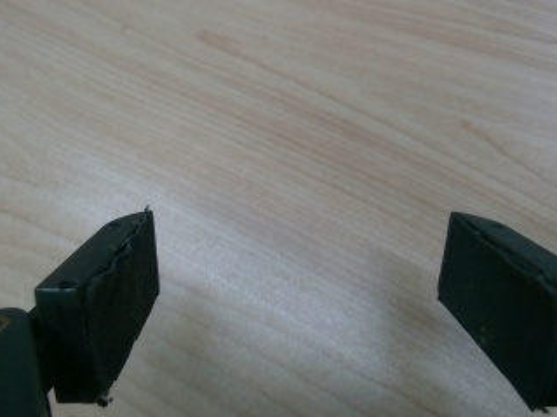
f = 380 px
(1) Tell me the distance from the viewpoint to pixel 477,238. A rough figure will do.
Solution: 8 cm
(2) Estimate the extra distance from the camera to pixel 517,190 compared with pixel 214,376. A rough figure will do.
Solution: 2 cm
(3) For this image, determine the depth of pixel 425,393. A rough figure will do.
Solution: 11 cm
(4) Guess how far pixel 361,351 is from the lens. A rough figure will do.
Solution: 11 cm
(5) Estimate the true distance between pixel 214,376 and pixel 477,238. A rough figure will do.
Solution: 8 cm
